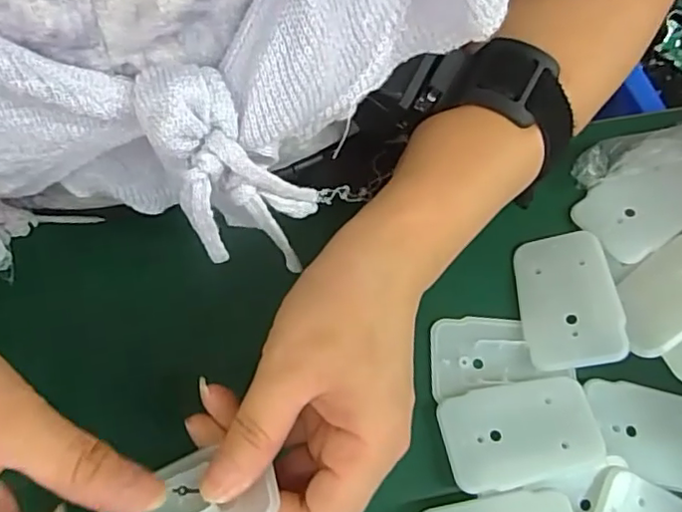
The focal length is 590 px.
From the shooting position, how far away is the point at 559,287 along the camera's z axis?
0.297 meters

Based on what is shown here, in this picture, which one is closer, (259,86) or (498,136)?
(259,86)

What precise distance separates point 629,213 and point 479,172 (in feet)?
0.389

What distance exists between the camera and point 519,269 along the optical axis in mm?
309

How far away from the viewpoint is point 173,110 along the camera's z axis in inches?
6.44

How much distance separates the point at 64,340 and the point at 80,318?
0.013m

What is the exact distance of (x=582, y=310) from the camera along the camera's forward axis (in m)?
0.286

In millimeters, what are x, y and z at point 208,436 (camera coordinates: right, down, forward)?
(-53, 72, 232)

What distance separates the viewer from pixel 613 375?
0.283 metres

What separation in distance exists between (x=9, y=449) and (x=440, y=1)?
0.193 m

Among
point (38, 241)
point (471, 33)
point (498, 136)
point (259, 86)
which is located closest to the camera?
point (259, 86)

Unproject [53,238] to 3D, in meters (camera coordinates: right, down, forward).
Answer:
(-0.150, -0.009, 0.307)

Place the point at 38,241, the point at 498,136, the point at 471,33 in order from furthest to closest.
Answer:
the point at 38,241 → the point at 498,136 → the point at 471,33

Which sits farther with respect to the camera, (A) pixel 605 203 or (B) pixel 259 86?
(A) pixel 605 203

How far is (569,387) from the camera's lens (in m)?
0.277

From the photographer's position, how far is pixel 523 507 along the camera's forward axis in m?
0.256

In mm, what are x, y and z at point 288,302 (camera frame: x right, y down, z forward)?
(-19, 17, 216)

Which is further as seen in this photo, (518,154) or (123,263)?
(123,263)

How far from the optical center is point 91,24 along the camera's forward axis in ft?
0.528

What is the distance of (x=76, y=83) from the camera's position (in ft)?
0.542

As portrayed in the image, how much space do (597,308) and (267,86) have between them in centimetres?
19.7

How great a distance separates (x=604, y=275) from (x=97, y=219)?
0.257 m

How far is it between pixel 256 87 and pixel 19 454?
136 millimetres
